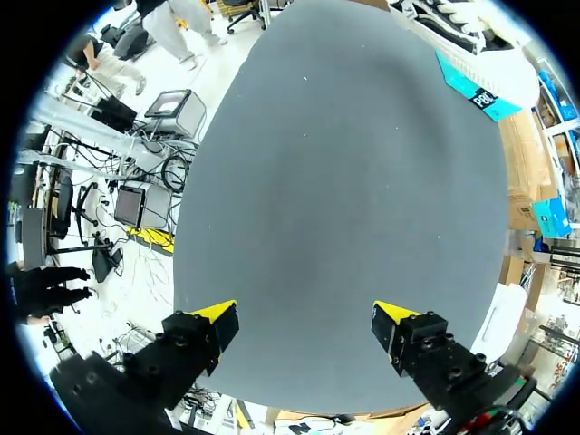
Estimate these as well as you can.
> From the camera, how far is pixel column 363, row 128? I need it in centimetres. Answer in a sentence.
It's 26.0 centimetres away.
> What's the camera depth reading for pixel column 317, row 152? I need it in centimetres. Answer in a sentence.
That's 26.0 centimetres.
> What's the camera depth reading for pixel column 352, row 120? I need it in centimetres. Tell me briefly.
Estimated at 25.9 centimetres.
